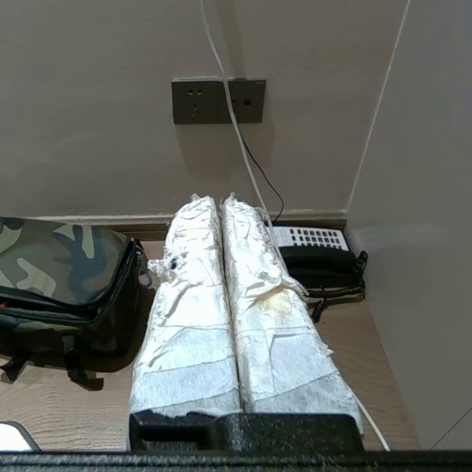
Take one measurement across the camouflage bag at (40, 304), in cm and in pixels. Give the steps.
True size ~ 25.7 cm
Edge pixels: (36, 356), (49, 221)
Apparent size = sqrt((49 - 36)**2 + (356 - 221)**2) = 136 px
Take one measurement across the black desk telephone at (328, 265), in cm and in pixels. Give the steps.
True size ~ 19.0 cm
Edge pixels: (309, 227), (347, 302)
Apparent size = sqrt((347 - 309)**2 + (302 - 227)**2) = 84 px
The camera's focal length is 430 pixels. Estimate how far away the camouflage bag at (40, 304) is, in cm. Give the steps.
Depth = focal length * true size / apparent size = 430 * 25.7 / 136 = 81.3 cm
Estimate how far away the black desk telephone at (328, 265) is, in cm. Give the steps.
Depth = focal length * true size / apparent size = 430 * 19.0 / 84 = 97.3 cm
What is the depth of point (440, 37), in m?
0.598
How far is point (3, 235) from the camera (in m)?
0.824
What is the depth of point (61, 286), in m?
0.741
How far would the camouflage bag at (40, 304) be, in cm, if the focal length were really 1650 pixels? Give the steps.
Depth = focal length * true size / apparent size = 1650 * 25.7 / 136 = 311.8 cm
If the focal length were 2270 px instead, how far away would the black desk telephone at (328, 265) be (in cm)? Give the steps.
Depth = focal length * true size / apparent size = 2270 * 19.0 / 84 = 513.5 cm
